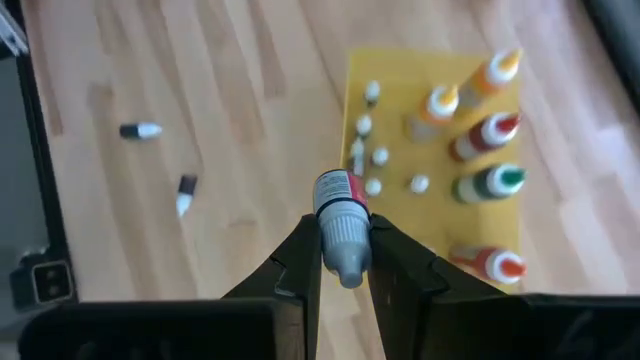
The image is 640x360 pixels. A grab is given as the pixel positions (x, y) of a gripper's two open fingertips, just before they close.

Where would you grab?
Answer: [[356, 93], [384, 102]]

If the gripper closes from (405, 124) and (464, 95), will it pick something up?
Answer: Yes

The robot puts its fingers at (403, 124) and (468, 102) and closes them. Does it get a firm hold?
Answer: Yes

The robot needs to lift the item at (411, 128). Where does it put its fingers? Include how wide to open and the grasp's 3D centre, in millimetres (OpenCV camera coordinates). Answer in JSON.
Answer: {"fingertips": [[415, 94], [454, 128]], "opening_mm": 54, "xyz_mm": [122, -69, 337]}

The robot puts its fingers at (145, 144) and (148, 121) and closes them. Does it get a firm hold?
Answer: Yes

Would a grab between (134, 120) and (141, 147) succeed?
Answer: Yes

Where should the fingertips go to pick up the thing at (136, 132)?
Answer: [[141, 147], [142, 119]]

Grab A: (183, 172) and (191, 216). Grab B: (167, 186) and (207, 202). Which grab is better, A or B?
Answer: B

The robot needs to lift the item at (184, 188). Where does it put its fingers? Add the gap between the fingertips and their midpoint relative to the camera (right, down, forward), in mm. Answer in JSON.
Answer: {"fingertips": [[173, 193], [202, 198]], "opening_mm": 38, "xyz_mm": [-160, 23, 399]}

